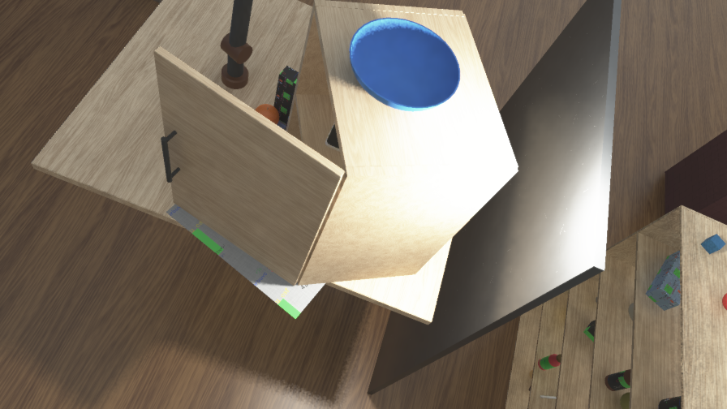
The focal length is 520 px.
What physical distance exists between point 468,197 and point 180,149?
568mm

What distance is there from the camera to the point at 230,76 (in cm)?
144.5

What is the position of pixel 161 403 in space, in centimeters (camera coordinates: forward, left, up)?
(190.4, 73.9, -72.7)

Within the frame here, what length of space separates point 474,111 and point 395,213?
0.760 feet

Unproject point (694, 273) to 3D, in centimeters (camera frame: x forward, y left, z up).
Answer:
(153.7, -97.4, -20.4)

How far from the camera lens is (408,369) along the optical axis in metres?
1.667

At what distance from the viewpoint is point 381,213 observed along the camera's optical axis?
0.959m

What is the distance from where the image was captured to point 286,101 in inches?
54.36

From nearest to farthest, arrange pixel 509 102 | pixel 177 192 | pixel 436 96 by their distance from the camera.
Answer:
pixel 436 96
pixel 177 192
pixel 509 102

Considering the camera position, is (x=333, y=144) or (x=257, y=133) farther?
(x=333, y=144)

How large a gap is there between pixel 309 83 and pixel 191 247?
1.290m

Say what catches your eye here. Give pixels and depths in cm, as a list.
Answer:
- bowl (404, 64): 94.0 cm

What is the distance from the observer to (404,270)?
4.267 feet

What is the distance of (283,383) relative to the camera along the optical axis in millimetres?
2043

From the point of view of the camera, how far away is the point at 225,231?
122.8cm

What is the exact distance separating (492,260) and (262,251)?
0.575m

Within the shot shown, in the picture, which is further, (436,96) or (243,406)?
(243,406)

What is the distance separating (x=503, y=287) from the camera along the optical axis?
1.189 m
